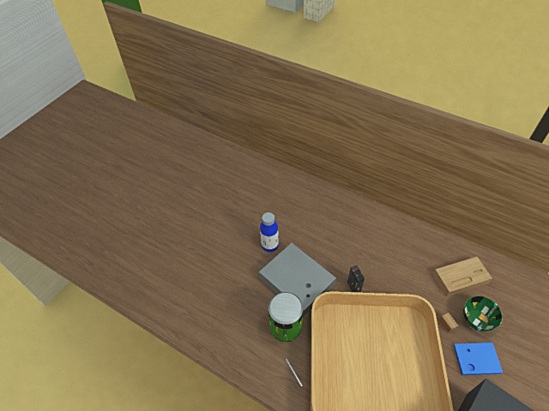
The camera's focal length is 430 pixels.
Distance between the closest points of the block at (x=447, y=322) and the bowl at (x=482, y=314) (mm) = 22 millimetres
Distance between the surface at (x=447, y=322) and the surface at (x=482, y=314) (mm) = 102 millimetres
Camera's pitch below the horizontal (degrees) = 52 degrees
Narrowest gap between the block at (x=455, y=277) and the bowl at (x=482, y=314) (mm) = 35 millimetres
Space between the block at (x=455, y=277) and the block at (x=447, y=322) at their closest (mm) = 53 millimetres
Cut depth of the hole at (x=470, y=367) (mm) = 8 millimetres
